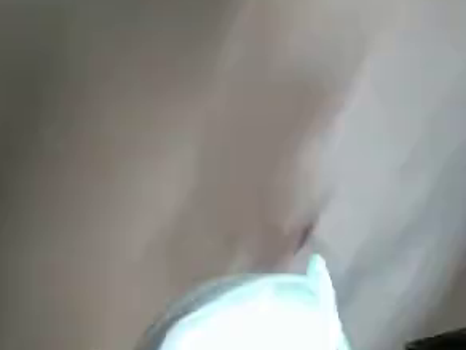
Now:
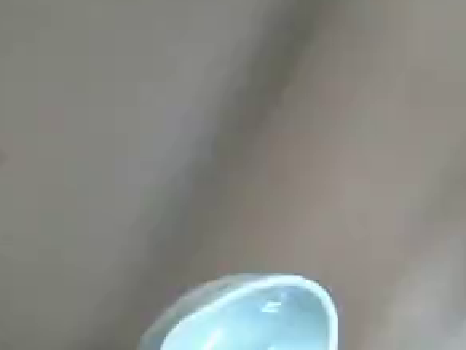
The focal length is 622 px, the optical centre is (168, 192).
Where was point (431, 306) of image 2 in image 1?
[338, 180]
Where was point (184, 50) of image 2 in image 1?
out of view
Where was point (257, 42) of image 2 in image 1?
out of view
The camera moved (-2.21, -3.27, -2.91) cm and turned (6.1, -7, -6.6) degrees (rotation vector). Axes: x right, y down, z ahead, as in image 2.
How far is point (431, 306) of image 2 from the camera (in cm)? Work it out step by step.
Match in image 1: (338, 180)
Lens distortion: small
Without the rotation = (338, 180) rotated by (-6.1, 7, 6.6) degrees = (420, 272)
Disparity in y = 272 - 306 = -34 px
Pixels from centre = 272 - 192 = 80 px
Depth = (focal length * move down - pixels from centre * move ahead) / disparity = (622 * (-3.27) - 80 * (-2.91)) / (-34) = (-2033.94 - (-232.8)) / (-34) = -1801.14 / (-34) = 53.0 cm
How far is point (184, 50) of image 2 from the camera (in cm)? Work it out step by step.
Match in image 1: out of view, so can't triangulate
Depth ~ 35.7 cm
